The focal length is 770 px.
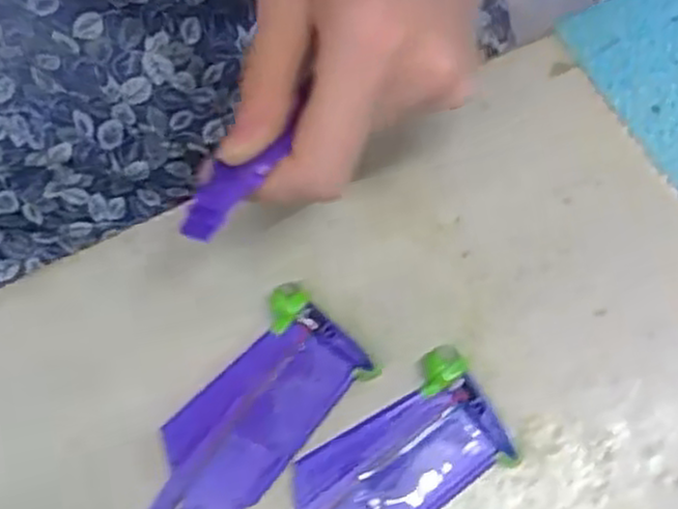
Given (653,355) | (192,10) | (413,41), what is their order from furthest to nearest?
(192,10)
(653,355)
(413,41)

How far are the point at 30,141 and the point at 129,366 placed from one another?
16.2cm

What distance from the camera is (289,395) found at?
263mm

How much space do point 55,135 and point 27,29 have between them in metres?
0.068

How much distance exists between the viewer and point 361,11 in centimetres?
20.5

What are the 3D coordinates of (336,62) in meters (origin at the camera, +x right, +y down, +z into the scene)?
(0.000, -0.053, 0.209)

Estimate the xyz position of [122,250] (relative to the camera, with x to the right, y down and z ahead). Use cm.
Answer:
(-7.7, -0.2, 28.8)

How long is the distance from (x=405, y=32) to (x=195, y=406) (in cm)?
14.1

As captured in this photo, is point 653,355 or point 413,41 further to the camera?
point 653,355

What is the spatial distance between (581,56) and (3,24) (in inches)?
9.43

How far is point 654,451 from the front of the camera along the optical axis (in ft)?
0.827

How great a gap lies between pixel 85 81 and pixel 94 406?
0.495 ft

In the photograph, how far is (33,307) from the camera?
0.284 metres

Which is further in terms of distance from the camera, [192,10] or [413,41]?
[192,10]

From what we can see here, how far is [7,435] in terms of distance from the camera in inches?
10.66

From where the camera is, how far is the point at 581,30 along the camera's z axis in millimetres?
301

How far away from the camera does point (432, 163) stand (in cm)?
29.1

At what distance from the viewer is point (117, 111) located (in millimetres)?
361

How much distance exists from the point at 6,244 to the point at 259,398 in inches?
7.55

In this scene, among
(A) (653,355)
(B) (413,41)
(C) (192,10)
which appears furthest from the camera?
(C) (192,10)

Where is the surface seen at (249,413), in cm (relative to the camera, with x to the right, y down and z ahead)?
(-2.9, 5.2, 26.2)

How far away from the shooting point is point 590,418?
0.257 meters

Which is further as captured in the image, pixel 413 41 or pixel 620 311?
pixel 620 311
